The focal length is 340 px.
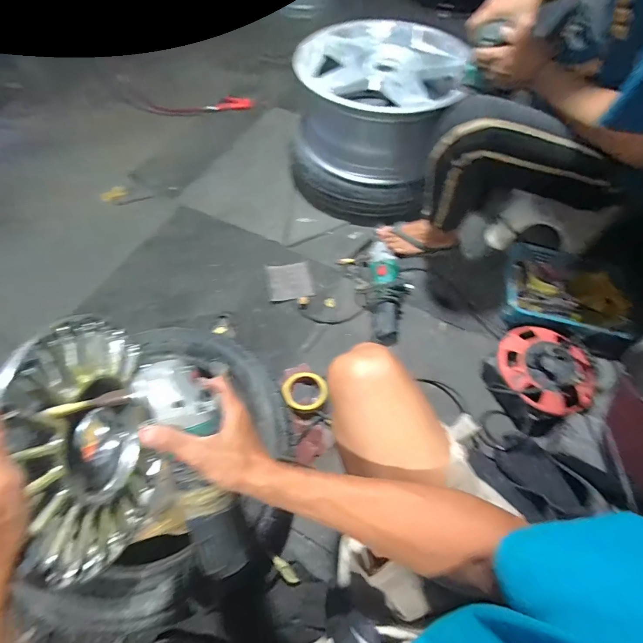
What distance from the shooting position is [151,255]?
0.947 meters

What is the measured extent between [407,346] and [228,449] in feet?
1.988

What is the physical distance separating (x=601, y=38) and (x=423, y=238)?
50.8cm

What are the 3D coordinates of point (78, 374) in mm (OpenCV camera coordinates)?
(-291, 63, 411)

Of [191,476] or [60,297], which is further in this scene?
[60,297]

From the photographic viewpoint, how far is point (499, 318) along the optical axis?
89.7 cm

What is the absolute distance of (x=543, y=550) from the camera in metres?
0.279

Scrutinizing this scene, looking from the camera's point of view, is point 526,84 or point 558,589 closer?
point 558,589

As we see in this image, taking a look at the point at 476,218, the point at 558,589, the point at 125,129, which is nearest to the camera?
the point at 558,589

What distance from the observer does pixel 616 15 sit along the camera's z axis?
22.30 inches

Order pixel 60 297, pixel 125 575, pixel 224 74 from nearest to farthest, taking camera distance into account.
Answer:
pixel 125 575, pixel 60 297, pixel 224 74

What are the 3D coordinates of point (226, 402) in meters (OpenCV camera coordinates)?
(-0.111, 0.094, 0.400)

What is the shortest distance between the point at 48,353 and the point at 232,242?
68.6 cm

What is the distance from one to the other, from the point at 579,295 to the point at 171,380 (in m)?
0.982

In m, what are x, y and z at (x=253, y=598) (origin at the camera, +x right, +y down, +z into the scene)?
(-0.115, 0.469, 0.582)

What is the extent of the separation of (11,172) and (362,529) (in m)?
1.741

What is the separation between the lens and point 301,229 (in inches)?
41.97

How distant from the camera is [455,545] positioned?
0.299 meters

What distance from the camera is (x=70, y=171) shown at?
1421mm

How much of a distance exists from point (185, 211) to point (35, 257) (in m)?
0.698

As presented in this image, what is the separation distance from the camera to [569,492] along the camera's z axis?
0.683 metres

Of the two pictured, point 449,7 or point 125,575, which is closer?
point 125,575

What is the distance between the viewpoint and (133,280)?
2.994 ft
